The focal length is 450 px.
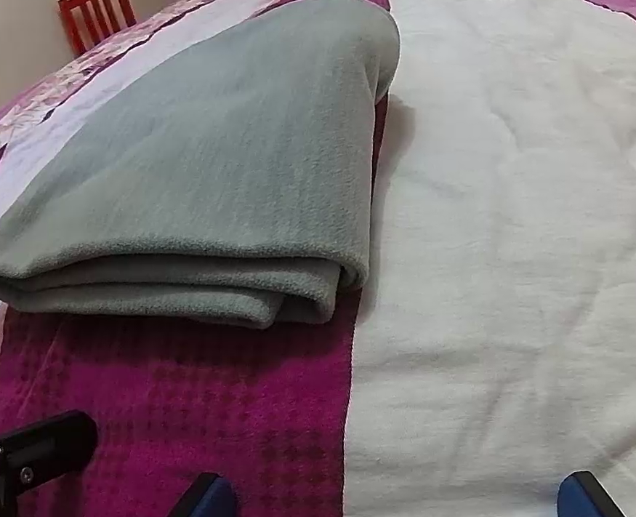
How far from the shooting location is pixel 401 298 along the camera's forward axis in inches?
5.04

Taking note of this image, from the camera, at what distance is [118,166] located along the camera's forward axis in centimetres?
17.0

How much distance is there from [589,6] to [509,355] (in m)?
0.547

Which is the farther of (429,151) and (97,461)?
(429,151)

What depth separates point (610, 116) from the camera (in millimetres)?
192

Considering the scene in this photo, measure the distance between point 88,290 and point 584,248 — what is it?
16.9cm

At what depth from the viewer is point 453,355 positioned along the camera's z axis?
0.364ft

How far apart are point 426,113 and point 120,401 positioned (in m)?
0.186

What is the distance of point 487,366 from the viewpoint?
10.6 centimetres

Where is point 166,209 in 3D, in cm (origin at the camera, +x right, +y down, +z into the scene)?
(-4.9, -1.7, 13.8)

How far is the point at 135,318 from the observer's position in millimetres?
148

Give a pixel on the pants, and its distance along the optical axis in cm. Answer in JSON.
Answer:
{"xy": [207, 174], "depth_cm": 14.5}

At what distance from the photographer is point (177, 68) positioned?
215mm

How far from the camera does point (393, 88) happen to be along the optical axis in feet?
0.803

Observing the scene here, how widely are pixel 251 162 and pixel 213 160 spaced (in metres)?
0.016

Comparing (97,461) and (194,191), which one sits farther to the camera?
(194,191)

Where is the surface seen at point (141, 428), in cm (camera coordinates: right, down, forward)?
(-5.3, 4.6, 11.6)

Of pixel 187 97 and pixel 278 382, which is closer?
pixel 278 382
